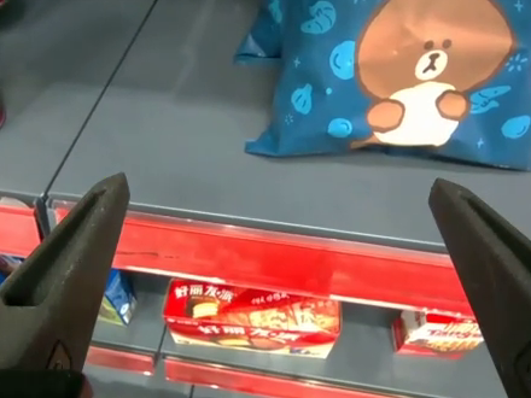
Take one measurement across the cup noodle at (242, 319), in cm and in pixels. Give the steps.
Actual size ≈ 23.6 cm
Endpoints: (164, 309), (339, 332)
Apparent size = √((339 - 164)² + (332 - 309)²) = 177 px
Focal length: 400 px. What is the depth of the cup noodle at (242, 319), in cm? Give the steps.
Distance from the camera = focal length × actual size / apparent size = 400 × 23.6 / 177 = 53.3 cm
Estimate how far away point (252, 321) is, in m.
0.53
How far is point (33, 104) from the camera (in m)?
0.33
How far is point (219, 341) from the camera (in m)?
0.58
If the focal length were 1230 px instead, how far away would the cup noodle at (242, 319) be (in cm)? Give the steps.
Distance from the camera = focal length × actual size / apparent size = 1230 × 23.6 / 177 = 164.0 cm
